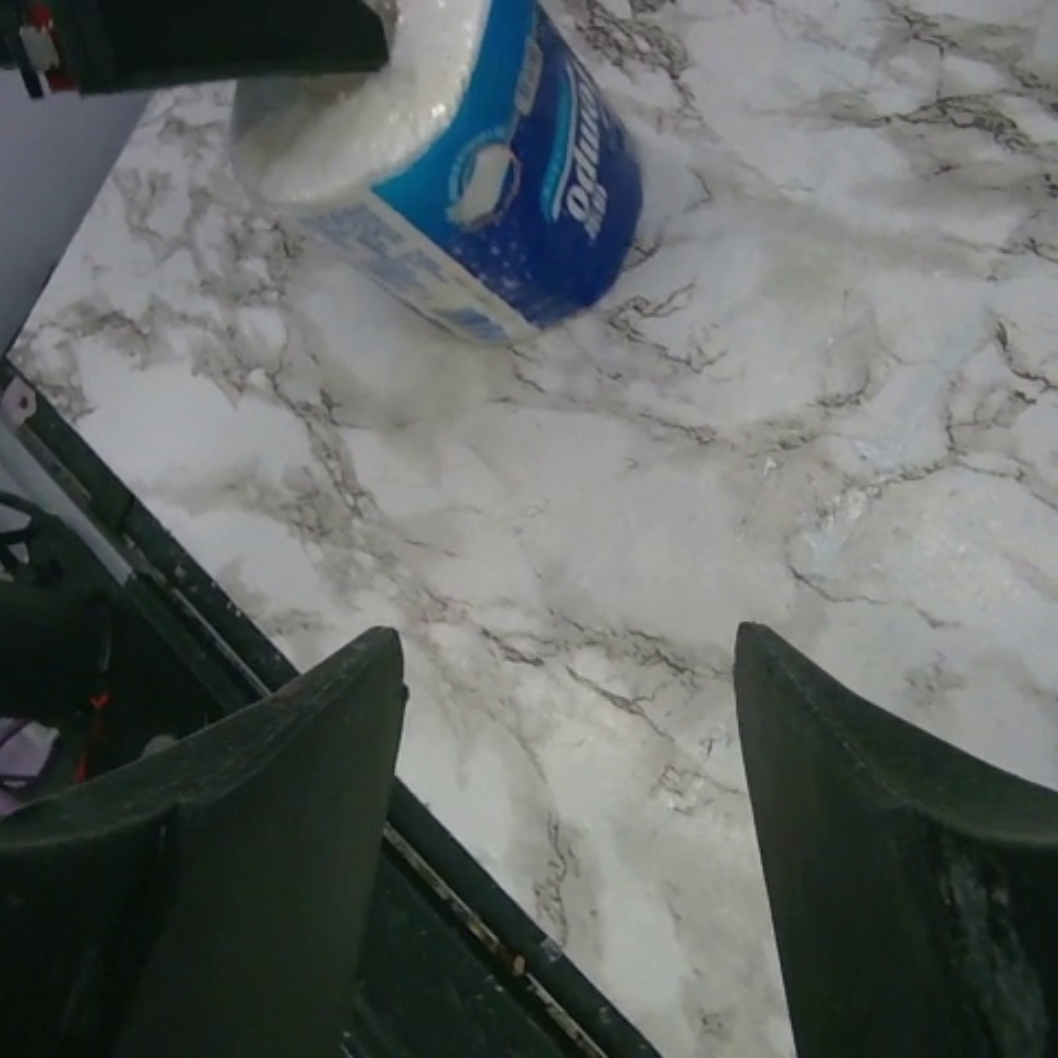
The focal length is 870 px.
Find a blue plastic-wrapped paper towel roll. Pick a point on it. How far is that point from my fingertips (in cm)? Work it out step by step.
Where the fingertips would meet: at (565, 648), depth ~ 14.9 cm
Blue plastic-wrapped paper towel roll: at (470, 170), depth ~ 25.8 cm
Ahead = object depth - fingertip depth = 25.8 - 14.9 = 10.9 cm
Right of the fingertips ~ -3.3 cm
Down from the fingertips ~ -12.8 cm
Total distance = sqrt(ahead**2 + right**2 + down**2) = sqrt(10.9**2 + (-3.3)**2 + (-12.8)**2) = 17.1 cm
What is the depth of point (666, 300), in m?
0.323
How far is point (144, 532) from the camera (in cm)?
44.3
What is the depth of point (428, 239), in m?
0.276
